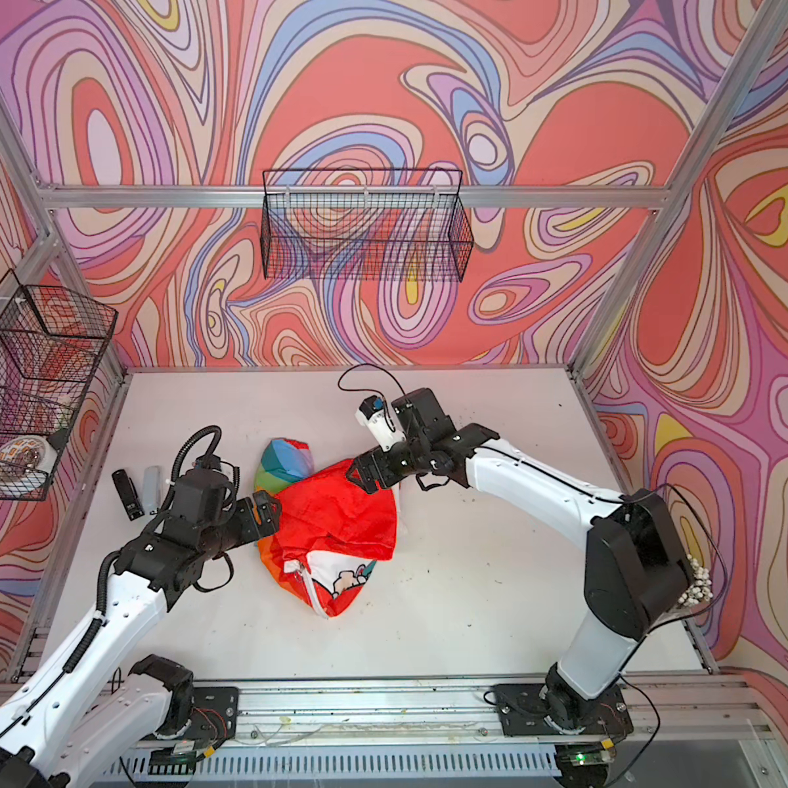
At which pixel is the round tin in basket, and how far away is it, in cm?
(25, 460), 71.7 cm
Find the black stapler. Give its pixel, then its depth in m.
(127, 491), 0.966 m
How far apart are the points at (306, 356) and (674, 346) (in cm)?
78.6
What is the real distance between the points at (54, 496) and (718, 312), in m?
1.283
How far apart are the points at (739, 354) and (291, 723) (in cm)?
91.9
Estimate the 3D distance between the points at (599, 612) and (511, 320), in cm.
79.5
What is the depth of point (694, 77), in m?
0.783
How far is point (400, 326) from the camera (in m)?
1.176
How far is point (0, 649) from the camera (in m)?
0.816
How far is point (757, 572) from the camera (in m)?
0.746
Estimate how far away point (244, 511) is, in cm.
70.7
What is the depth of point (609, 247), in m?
1.013
